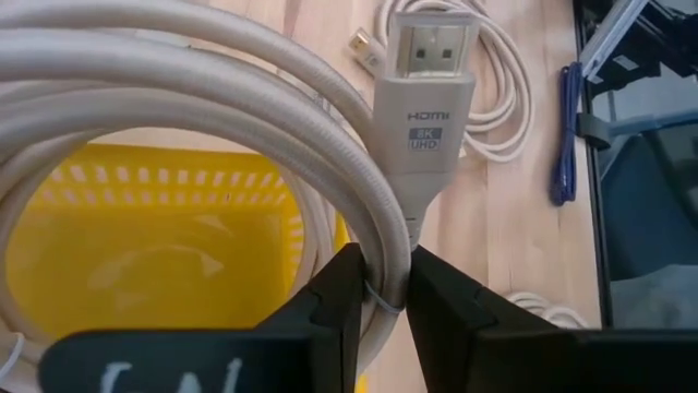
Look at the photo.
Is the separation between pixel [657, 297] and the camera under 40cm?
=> No.
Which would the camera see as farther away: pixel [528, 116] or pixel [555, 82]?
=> Pixel [555, 82].
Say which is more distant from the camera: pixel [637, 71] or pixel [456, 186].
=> Pixel [637, 71].
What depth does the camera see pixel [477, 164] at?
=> 28.9cm.
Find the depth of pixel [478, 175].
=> 28.7cm.
